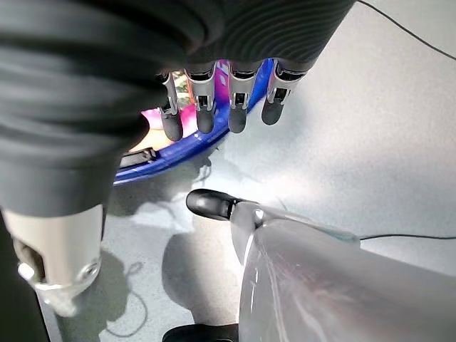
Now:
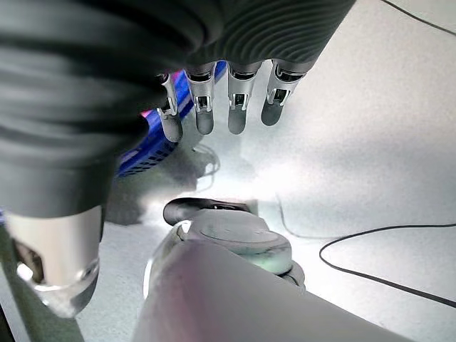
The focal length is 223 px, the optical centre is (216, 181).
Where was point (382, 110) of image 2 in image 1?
[392, 127]
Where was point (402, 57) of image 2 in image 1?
[415, 80]
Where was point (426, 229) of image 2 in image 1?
[424, 239]
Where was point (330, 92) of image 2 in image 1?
[346, 106]
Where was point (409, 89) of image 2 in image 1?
[418, 110]
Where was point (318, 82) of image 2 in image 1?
[336, 96]
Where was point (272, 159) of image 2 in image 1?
[288, 163]
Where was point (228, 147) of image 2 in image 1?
[248, 148]
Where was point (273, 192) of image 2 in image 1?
[286, 193]
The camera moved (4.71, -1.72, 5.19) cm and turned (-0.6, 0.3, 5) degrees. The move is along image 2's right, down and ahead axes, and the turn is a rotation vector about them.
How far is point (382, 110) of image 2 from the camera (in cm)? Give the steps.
Same point in image 1: (392, 127)
Lens distortion: small
Corrected for the turn = (392, 127) rotated by (0.6, -0.3, -5) degrees = (385, 110)
Parallax in x = 385 - 382 = 3 px, too small to triangulate
Depth by eye ≈ 58.7 cm
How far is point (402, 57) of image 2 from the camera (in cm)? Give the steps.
Same point in image 1: (415, 80)
Lens distortion: small
Corrected for the turn = (415, 80) rotated by (0.6, -0.3, -5) degrees = (404, 61)
Parallax in y = 61 - 57 = 4 px, too small to triangulate
Depth by eye ≈ 59.4 cm
